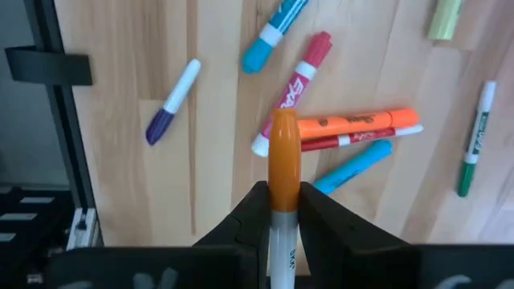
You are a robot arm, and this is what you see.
Distance from camera: which is greater, the orange cap at pixel [284, 159] or the pink marker at pixel [320, 45]? Return JSON.
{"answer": "pink marker"}

What's the overall length of the orange cap at pixel [284, 159] (mm)? Return JSON.
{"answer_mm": 37}

The orange cap at pixel [284, 159] — how wide is it in reality (mm)? Return JSON.
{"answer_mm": 11}

How far back from the lens is the purple-capped white marker at pixel [161, 120] (mm)? Return JSON.
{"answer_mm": 231}

How far away does the orange marker at pixel [332, 125] sit from the point where this was shot (mm)? Return JSON.
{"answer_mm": 245}

